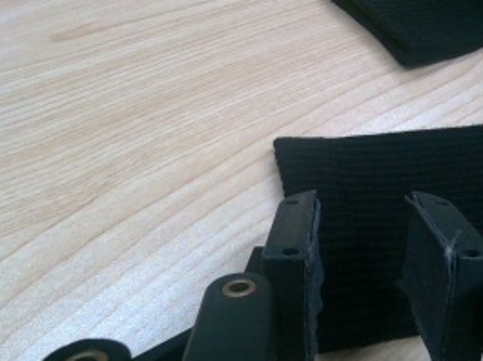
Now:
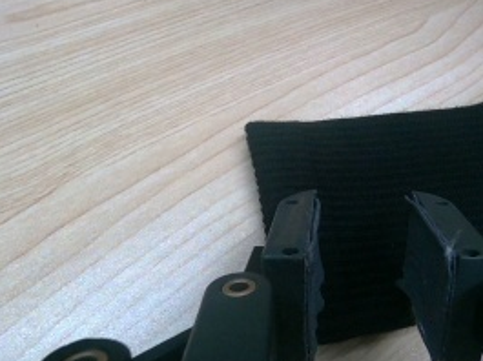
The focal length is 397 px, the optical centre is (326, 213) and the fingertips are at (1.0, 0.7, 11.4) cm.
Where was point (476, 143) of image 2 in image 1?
out of view
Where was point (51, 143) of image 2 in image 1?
[93, 154]
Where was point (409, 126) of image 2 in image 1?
[427, 143]
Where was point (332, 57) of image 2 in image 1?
[355, 76]
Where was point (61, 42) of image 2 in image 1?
[100, 61]
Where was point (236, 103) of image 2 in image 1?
[263, 118]
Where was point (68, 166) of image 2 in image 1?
[108, 176]
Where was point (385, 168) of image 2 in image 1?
[405, 183]
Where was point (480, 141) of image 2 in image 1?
out of view
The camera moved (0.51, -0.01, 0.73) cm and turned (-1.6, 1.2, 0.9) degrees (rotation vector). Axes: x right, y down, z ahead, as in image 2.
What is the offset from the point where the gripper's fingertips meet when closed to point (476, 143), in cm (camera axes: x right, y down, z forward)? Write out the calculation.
Same point in image 1: out of view, so can't triangulate
Depth by eye ≈ 14.1 cm
Right of the camera = (x - centre x) * depth / focal length = (476 - 326) * 14.1 / 397 = 5.3 cm
Down from the camera = (y - centre y) * depth / focal length = (143 - 213) * 14.1 / 397 = -2.5 cm
Offset = (right, down, depth) - fingertips = (5.3, -2.5, 14.1) - (1.0, 0.7, 11.4) = (4.3, -3.2, 2.7) cm
Is that point where the fingertips would close? no
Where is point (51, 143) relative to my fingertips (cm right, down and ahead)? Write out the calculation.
Same point in image 1: (93, 154)
Lens distortion: small
With the camera's turn undone = (93, 154) rotated by (1.6, -1.2, -0.9) degrees = (80, 146)
Disparity in x = 80 - 51 = 29 px
Pixels from centre = 80 - 326 = -246 px
Depth = (focal length * move right - pixels from centre * move ahead) / disparity = (397 * 0.51 - (-246) * 0.73) / 29 = (202.47 - (-179.58)) / 29 = 382.05 / 29 = 13.2 cm
Right of the camera = (x - centre x) * depth / focal length = (51 - 326) * 13.2 / 397 = -9.1 cm
Down from the camera = (y - centre y) * depth / focal length = (143 - 213) * 13.2 / 397 = -2.3 cm
Offset = (right, down, depth) - fingertips = (-9.1, -2.3, 13.2) - (1.0, 0.7, 11.4) = (-10.1, -3.0, 1.8) cm
Is that point where the fingertips would close? no
